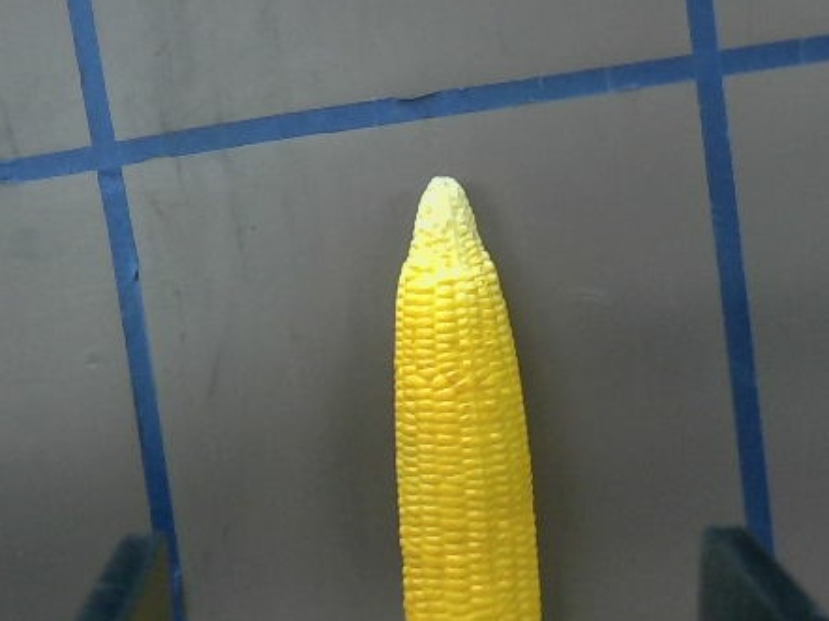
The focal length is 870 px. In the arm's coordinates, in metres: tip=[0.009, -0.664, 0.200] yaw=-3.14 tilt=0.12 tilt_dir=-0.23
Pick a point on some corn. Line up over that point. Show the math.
Corn: at (464, 484)
Where the gripper would land: (442, 370)
Offset right in the image ≈ 0.008 m
Offset up in the image ≈ -0.039 m
Image right, in the arm's axes = (cos(yaw), sin(yaw)) = (cos(-3.14), sin(-3.14)) = (-1.000, -0.002)
Image up, in the arm's axes = (-sin(yaw), cos(yaw)) = (0.002, -1.000)
Move = offset right * image right + offset up * image up = 0.008 * (-1.000, -0.002) + (-0.039) * (0.002, -1.000) = (-0.008, 0.039) m
New position = tip + move = (0.009, -0.664) + (-0.008, 0.039) = (0.001, -0.625) m
Distance to move = sqrt((-0.008)^2 + 0.039^2) = 0.040 m
Lined up to begin with (within 0.02 m)? 0.040 >= 0.02, so no
